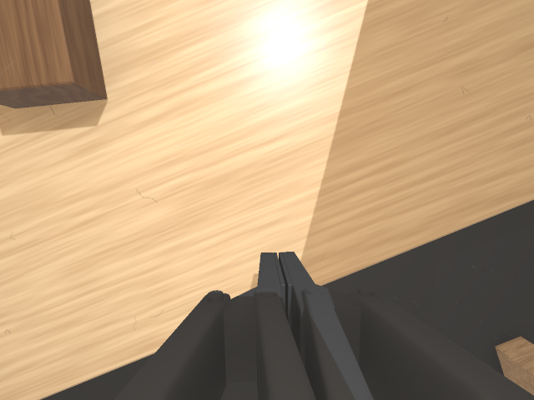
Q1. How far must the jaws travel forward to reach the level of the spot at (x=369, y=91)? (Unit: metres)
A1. About 0.033 metres, forward only.

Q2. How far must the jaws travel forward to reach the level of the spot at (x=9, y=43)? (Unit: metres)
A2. About 0.011 metres, forward only.

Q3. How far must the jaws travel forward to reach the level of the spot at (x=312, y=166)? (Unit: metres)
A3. About 0.033 metres, forward only.

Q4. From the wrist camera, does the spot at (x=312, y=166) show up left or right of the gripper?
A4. Right, judging by the image.

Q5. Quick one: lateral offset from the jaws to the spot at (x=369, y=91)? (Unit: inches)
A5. 2.2 inches right, more or less.

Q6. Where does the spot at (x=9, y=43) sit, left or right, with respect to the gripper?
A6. The answer is left.

